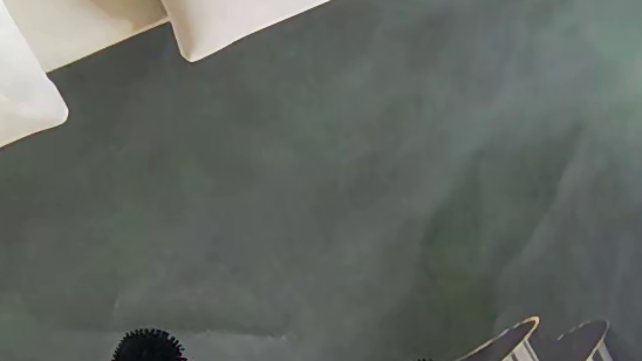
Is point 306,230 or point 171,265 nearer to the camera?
point 171,265

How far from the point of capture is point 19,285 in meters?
0.510

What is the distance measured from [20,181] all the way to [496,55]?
21.87 inches

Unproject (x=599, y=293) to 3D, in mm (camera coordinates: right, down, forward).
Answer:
(373, 154, 872)

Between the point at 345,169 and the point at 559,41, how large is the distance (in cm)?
34.7

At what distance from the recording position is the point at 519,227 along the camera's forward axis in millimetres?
821

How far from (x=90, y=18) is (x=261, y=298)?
0.999ft

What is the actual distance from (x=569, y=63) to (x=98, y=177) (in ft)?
2.003

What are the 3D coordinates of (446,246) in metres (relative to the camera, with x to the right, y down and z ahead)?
(0.148, 0.080, 0.765)

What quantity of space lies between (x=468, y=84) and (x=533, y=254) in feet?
0.761

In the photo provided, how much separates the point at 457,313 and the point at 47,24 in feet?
1.756

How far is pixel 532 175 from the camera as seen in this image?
836mm

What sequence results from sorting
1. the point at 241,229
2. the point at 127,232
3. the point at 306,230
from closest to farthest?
the point at 127,232
the point at 241,229
the point at 306,230

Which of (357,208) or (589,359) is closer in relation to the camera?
(357,208)

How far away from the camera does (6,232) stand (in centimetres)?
50.9

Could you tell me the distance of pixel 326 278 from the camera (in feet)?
2.245

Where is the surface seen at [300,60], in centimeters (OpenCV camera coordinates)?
(-2.3, -12.0, 67.6)

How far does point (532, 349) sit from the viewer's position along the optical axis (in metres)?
0.808

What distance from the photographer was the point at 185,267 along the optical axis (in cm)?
59.4

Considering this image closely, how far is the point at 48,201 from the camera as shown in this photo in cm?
52.8

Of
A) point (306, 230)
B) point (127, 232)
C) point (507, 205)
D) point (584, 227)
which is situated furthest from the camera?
point (584, 227)

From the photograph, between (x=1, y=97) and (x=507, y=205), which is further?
(x=507, y=205)

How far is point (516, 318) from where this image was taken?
80.4 cm
